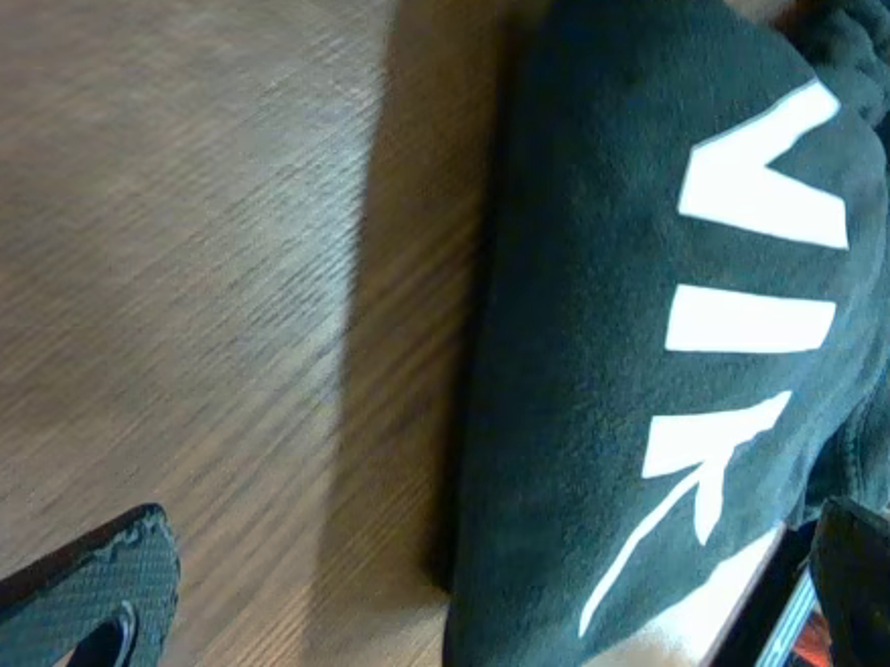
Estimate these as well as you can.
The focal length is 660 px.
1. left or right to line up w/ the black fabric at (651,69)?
Right
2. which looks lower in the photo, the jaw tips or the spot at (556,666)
The spot at (556,666)
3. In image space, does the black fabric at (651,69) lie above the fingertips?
Yes
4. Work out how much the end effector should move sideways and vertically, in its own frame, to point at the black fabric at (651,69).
Right 3.1 cm and up 5.7 cm
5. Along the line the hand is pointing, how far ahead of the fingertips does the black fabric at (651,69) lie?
Around 6.6 cm
